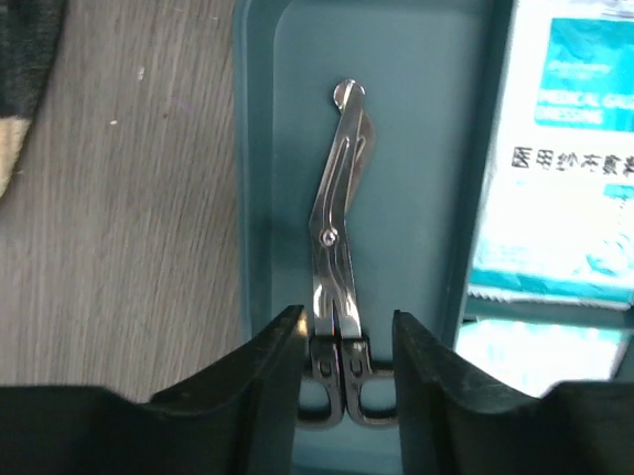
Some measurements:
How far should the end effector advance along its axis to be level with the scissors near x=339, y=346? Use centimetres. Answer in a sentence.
Along where the gripper points, the separation between its tips and the scissors is 0.8 cm.
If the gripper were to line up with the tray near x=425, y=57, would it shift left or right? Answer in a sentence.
From the hand's current position, the tray near x=425, y=57 is to the right.
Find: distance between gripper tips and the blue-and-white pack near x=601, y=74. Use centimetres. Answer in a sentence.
The separation between the fingertips and the blue-and-white pack near x=601, y=74 measures 11.2 cm.
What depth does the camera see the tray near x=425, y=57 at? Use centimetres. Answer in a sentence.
Judging by eye, the tray near x=425, y=57 is 14.5 cm from the camera.
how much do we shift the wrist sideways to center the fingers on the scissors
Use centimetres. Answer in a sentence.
The sideways correction needed to align the end effector with the scissors is 0.4 cm left.
